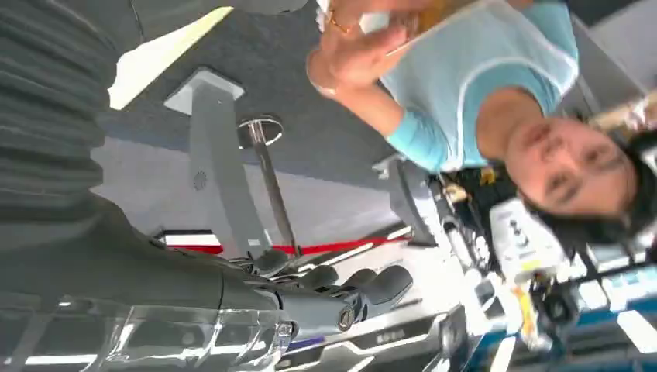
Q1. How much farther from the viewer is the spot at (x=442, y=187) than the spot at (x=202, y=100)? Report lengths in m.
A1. Around 0.33 m

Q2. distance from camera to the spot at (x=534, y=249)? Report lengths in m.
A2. Around 1.56 m

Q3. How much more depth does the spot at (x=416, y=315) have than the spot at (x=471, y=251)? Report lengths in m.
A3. Around 5.41 m

